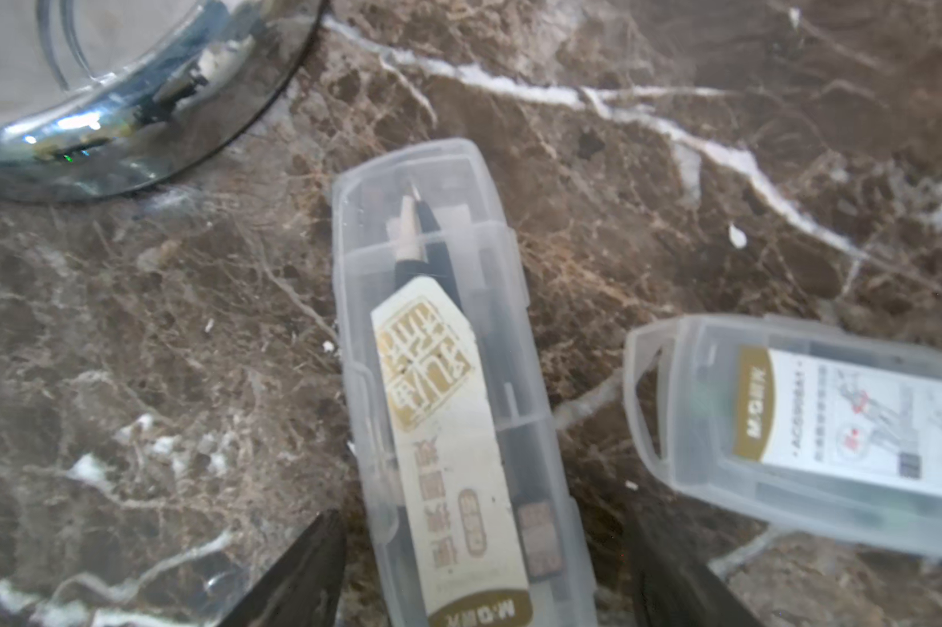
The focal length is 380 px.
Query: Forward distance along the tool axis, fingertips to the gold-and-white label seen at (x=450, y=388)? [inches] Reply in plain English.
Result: I'd say 0.3 in.
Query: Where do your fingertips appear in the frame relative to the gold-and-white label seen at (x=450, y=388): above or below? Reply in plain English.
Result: The fingertips appear below the gold-and-white label seen at (x=450, y=388) in the frame.
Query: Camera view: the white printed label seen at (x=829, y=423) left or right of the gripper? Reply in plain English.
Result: Looks like right.
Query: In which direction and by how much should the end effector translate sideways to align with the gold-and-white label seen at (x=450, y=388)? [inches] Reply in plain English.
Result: Estimate: 0.3 in to the left.
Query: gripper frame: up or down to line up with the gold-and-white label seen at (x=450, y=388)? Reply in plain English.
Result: You'd move up.
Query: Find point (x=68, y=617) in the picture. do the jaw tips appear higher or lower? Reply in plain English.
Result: The jaw tips are higher in the picture.
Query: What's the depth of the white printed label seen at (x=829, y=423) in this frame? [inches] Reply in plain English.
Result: It's roughly 3.4 in from the lens.
